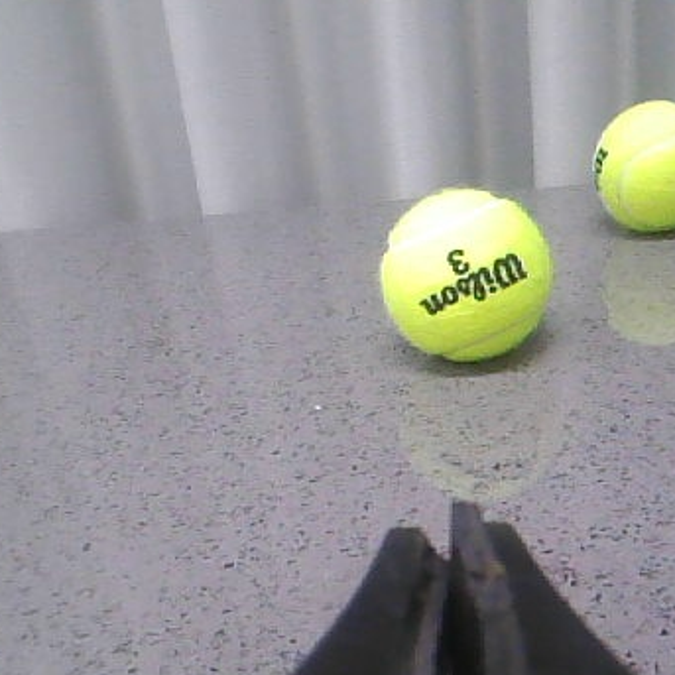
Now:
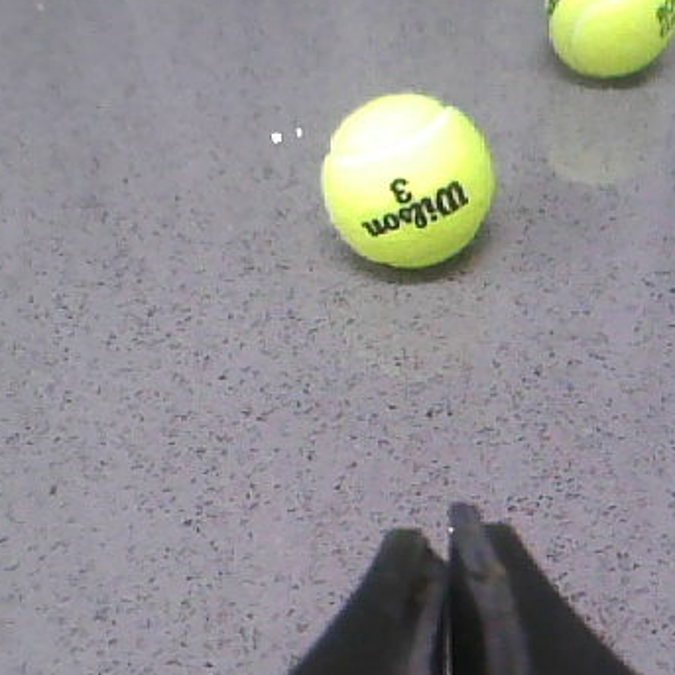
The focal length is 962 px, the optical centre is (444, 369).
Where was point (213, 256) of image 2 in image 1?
[273, 369]
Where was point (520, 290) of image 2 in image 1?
[588, 373]
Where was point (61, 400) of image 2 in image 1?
[107, 479]
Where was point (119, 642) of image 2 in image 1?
[139, 670]
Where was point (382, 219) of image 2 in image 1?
[440, 293]
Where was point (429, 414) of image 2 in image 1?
[496, 467]
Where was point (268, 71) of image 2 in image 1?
[334, 253]
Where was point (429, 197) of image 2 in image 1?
[487, 268]
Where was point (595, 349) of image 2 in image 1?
[674, 409]
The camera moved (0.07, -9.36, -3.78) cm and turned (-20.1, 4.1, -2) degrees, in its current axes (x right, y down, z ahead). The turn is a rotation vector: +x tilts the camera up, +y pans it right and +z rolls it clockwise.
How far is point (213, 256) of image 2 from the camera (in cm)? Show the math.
Same point in image 1: (273, 369)
Lens distortion: small
With the camera's turn undone = (273, 369) rotated by (20.1, -4.1, 2) degrees = (193, 6)
Disparity in y = 6 - 256 = -250 px
Pixels from centre = 6 - 369 = -363 px
Depth = (focal length * move down - pixels from centre * move ahead) / disparity = (962 * (-9.36) - (-363) * (-3.78)) / (-250) = (-9004.32 - 1372.14) / (-250) = -10376.46 / (-250) = 41.5 cm
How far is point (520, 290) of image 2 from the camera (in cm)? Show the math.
Same point in image 1: (588, 373)
Lens distortion: small
With the camera's turn undone = (588, 373) rotated by (20.1, -4.1, 2) degrees = (530, 27)
Disparity in y = 27 - 290 = -263 px
Pixels from centre = 27 - 369 = -342 px
Depth = (focal length * move down - pixels from centre * move ahead) / disparity = (962 * (-9.36) - (-342) * (-3.78)) / (-263) = (-9004.32 - 1292.76) / (-263) = -10297.08 / (-263) = 39.2 cm
